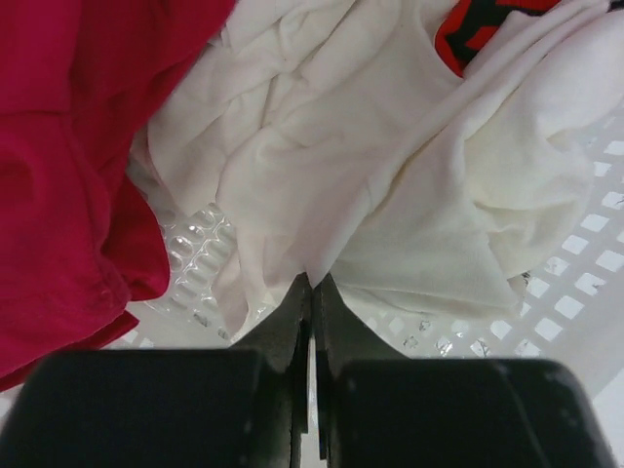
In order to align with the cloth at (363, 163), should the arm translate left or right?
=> right
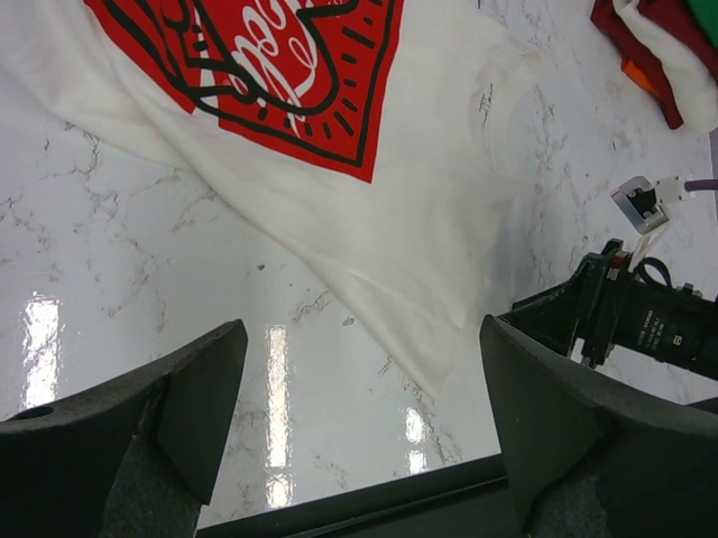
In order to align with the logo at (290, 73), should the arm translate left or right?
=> left
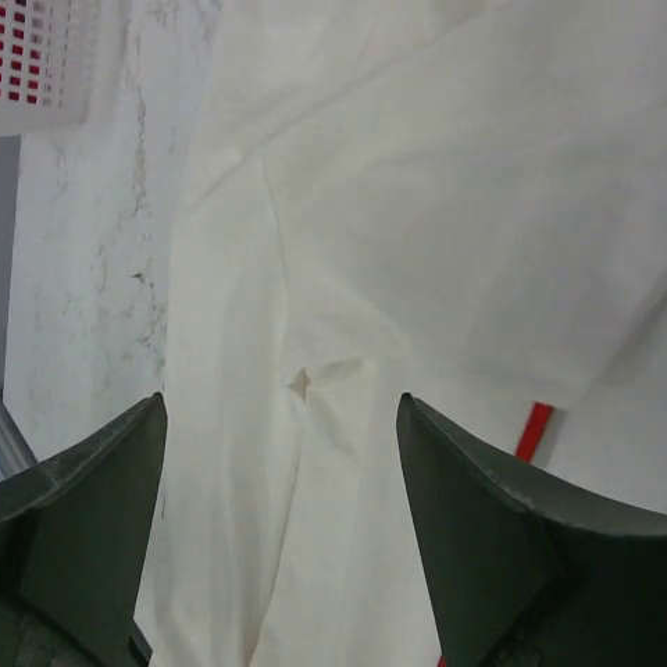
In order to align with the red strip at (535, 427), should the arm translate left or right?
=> right
